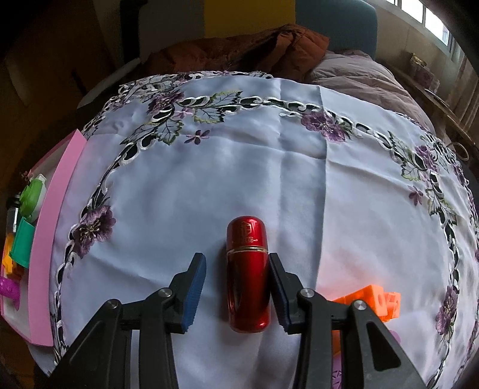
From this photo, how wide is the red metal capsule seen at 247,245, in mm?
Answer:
24 millimeters.
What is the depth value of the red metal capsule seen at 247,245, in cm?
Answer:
10.4 centimeters.
